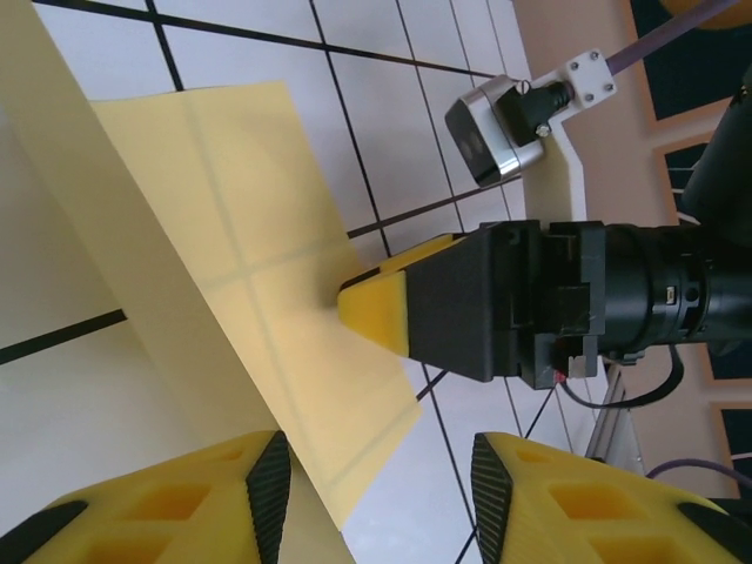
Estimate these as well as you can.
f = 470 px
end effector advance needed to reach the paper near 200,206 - 101 millimeters.
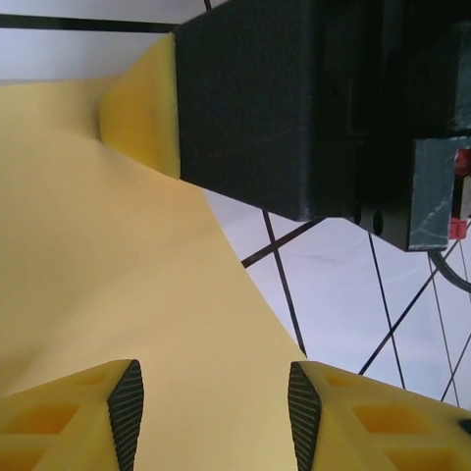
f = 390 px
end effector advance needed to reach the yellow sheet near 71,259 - 33 millimeters.
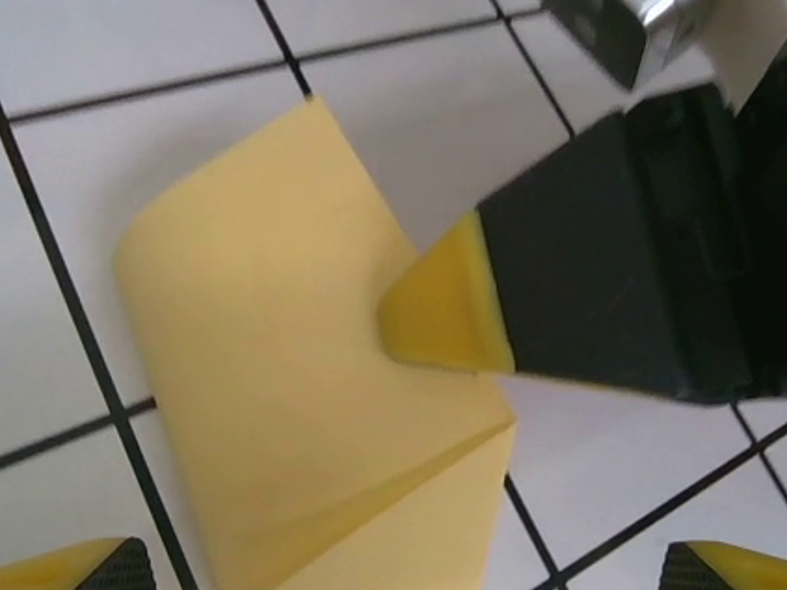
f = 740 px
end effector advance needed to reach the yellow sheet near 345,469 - 70 millimeters.
